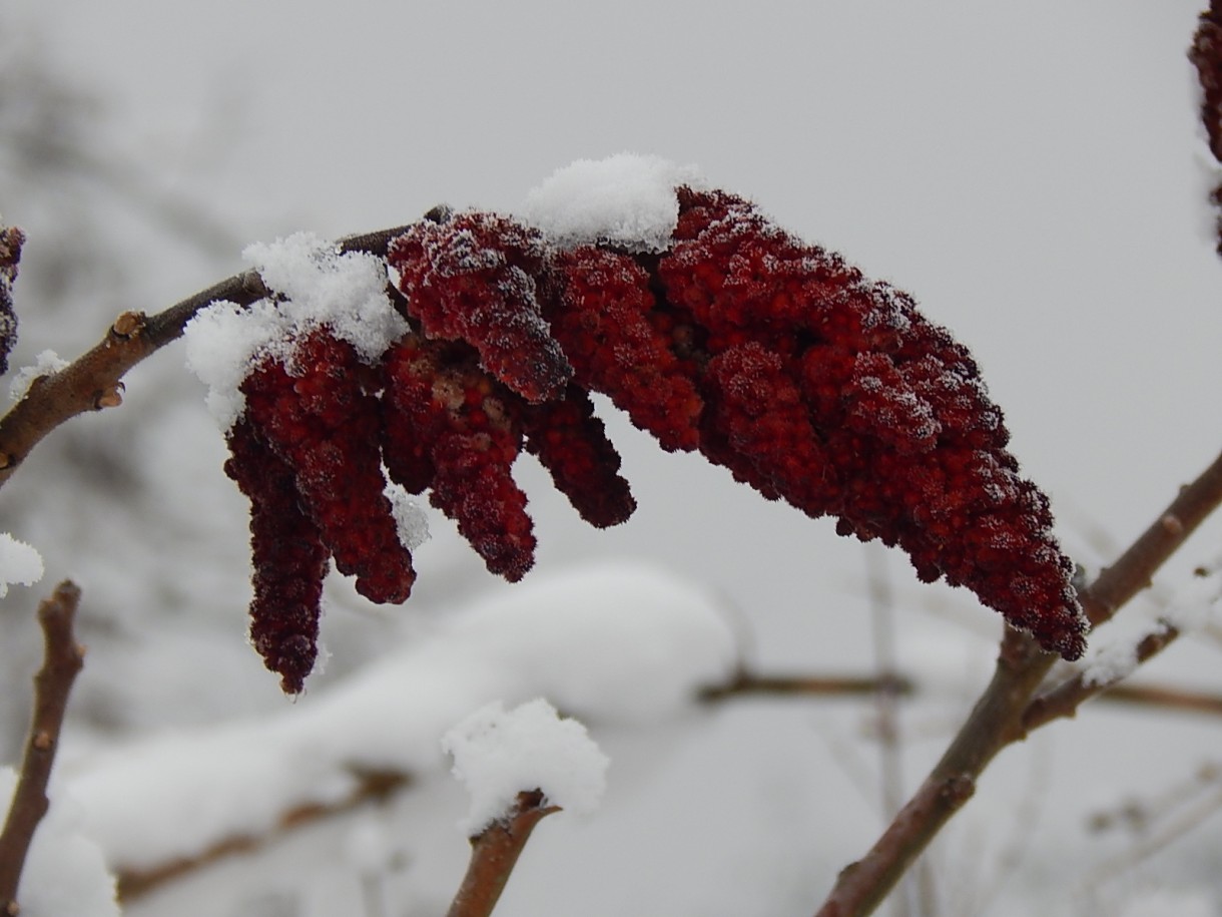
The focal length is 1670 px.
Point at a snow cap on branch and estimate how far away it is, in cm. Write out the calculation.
Pixel: (290, 316)
Edge pixels: (190, 367), (384, 267)
Size in pixels = √((384 - 190)² + (367 - 267)²) = 218 px
Physical size ≈ 4.0 cm
Depth = focal length × physical size / size in pixels = 1670 × 4.0 / 218 = 30.6 cm
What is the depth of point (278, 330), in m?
0.310
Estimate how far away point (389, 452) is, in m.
0.313
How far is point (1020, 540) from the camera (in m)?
0.287
